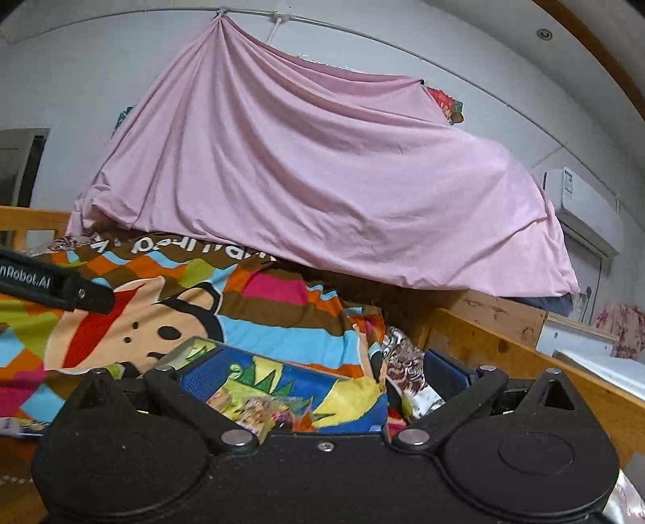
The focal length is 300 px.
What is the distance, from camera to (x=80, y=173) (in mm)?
919

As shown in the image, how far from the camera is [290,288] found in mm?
688

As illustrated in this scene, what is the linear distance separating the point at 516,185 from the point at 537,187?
0.175m

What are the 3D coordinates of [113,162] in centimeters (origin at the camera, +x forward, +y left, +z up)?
(73.5, 68.7, 37.0)

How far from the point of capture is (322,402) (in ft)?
1.540

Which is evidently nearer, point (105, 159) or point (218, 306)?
point (218, 306)

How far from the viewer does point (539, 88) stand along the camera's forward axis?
45.91 inches

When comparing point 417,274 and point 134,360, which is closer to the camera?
point 134,360

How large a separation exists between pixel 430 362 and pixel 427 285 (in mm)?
632

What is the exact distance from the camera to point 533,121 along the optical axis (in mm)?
1195

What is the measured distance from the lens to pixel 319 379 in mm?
503

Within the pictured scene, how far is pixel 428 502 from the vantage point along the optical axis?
0.125ft

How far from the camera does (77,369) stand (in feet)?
1.002

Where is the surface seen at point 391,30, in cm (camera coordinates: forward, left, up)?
(104.8, -30.6, 117.7)

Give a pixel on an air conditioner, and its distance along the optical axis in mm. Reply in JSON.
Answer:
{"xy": [581, 210], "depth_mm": 1097}

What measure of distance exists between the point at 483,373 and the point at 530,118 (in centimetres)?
177.4

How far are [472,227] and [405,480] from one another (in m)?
0.773
